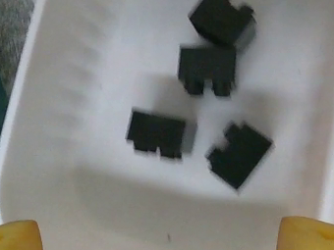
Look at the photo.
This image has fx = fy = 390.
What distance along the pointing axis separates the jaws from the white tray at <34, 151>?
Estimated 11.5 centimeters.
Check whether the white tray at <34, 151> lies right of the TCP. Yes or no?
no
